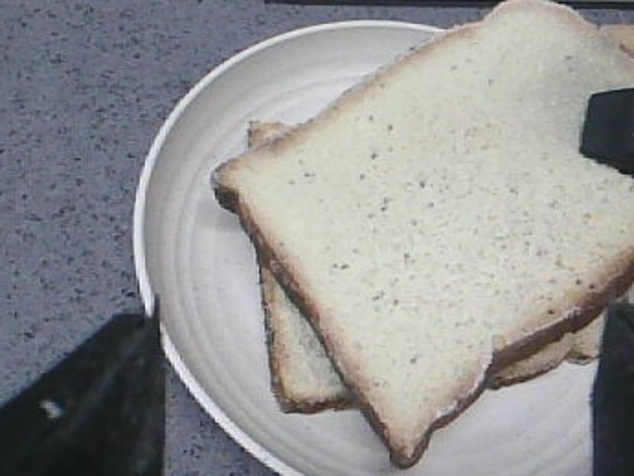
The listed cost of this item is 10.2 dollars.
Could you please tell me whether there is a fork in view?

No, there is no fork in view.

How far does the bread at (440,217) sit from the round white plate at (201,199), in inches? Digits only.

3.6

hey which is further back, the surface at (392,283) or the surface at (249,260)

surface at (249,260)

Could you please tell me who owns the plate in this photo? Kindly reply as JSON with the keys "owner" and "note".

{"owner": null, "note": "The photo doesn't show who owns the plate, so I can't tell."}

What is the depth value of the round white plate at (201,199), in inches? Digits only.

12.9

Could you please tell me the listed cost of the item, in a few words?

10.2 dollars.

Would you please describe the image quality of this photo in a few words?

Somewhat grainy and low resolution.

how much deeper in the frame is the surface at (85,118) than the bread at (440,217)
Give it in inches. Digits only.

2.3

